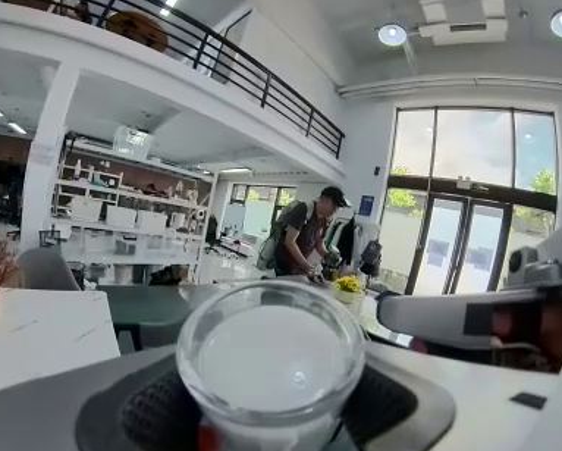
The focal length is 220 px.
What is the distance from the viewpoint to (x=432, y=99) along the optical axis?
3.885m

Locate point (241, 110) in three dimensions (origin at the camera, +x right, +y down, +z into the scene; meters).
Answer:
(-0.547, -1.637, 2.928)

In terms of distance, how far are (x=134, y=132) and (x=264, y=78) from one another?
7.964ft

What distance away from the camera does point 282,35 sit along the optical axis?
3610mm

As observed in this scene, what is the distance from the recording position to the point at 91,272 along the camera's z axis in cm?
219.3

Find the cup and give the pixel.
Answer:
[269,370]

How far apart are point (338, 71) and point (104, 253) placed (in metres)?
5.939

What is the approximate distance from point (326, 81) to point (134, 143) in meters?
4.478

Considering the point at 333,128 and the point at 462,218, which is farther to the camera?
the point at 333,128

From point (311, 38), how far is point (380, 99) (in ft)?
6.954

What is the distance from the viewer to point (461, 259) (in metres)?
3.652

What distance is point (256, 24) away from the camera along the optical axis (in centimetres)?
319.2

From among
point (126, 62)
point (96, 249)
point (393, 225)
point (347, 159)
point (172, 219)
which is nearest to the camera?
point (126, 62)

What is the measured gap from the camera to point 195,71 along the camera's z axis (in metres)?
2.289

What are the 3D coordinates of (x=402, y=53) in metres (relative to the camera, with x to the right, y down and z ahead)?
(2.862, -3.967, 4.086)

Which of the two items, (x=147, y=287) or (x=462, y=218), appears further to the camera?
(x=462, y=218)

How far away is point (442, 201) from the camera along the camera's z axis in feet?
13.062

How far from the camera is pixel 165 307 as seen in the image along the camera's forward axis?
2.129 meters
